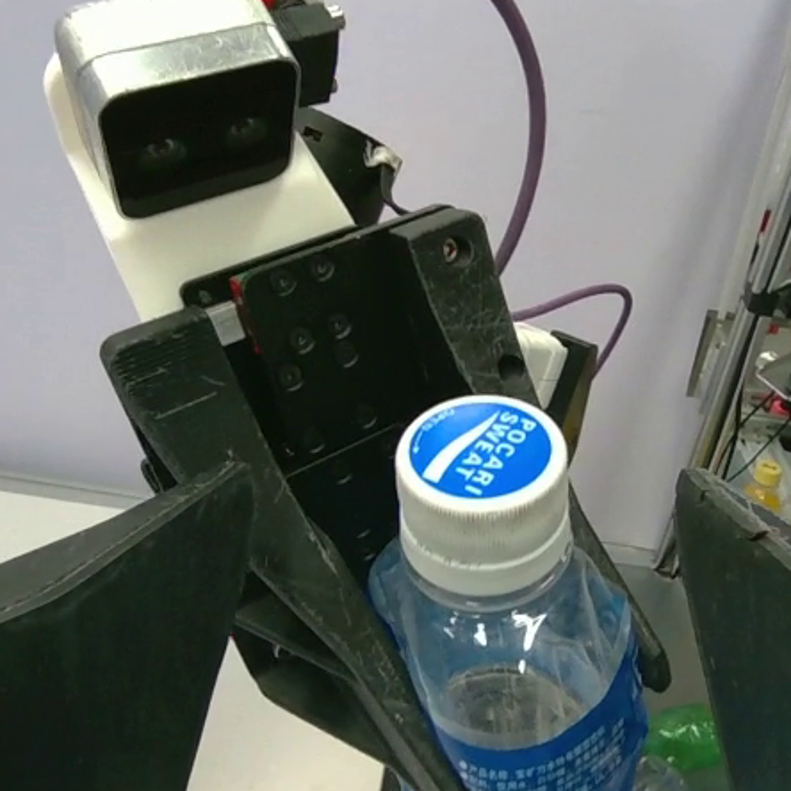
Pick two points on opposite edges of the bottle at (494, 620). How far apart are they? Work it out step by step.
Physical span ≈ 4.1 cm
Opposite edges: (403, 656), (602, 578)
Span in pixels = √((602 − 403)² + (656 − 578)²) = 214 px
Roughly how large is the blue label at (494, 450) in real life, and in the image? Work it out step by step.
Physical span ≈ 2.4 cm
Opposite edges: (410, 450), (551, 450)
Span in pixels = 551 − 410 = 141 px
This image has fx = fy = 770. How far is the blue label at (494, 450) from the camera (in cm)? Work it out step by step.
Depth = focal length × physical span ÷ span in pixels = 770 × 2.4 ÷ 141 = 13.1 cm
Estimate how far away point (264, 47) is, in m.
0.157
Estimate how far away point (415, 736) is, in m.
0.148
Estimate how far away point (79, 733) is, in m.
0.088
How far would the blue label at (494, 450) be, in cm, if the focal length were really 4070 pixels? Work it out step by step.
Depth = focal length × physical span ÷ span in pixels = 4070 × 2.4 ÷ 141 = 69.3 cm
